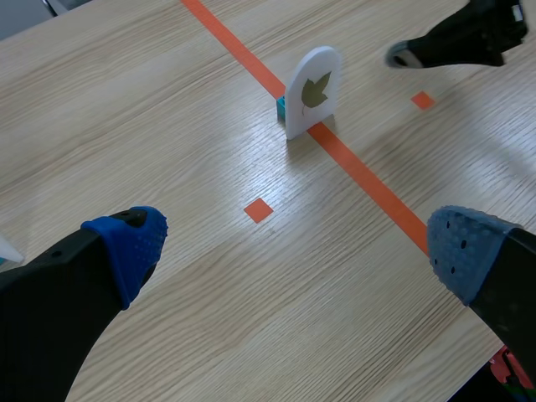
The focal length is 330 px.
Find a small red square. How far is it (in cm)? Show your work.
Position in the image: (257, 209)
Opposite edges: (251, 217), (265, 203)
Apparent size = √((265 - 251)² + (217 - 203)²) = 20 px
Physical size ≈ 1.9 cm
Distance = focal length × physical size / apparent size = 330 × 1.9 / 20 = 31.4 cm
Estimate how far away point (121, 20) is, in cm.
42.6
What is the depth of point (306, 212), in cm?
30.5
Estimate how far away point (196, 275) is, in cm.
28.6
